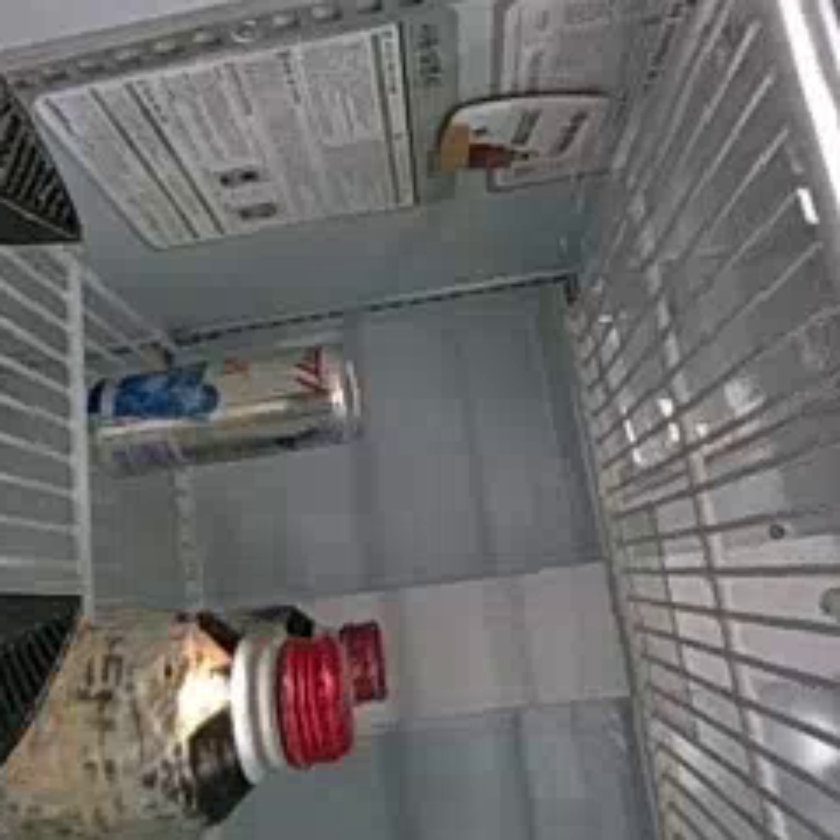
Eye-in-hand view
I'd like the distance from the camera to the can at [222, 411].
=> 37.1cm
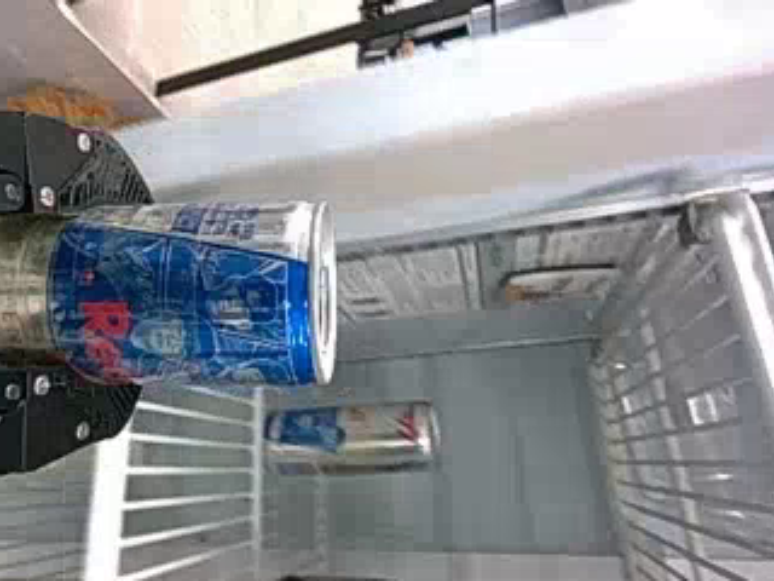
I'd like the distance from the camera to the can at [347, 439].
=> 39.4cm
